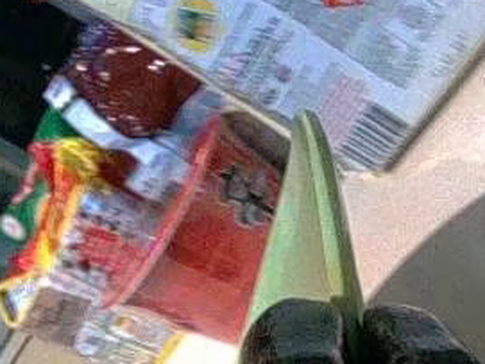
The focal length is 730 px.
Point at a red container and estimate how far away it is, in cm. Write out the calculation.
Position in the image: (194, 277)
Edge pixels: (171, 320), (236, 136)
Size in pixels = √((236 - 171)² + (320 - 136)²) = 195 px
Actual size ≈ 10.7 cm
Depth = focal length × actual size / size in pixels = 730 × 10.7 / 195 = 40.1 cm
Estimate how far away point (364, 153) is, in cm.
35.5
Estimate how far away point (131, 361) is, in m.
0.564
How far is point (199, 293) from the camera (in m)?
0.385
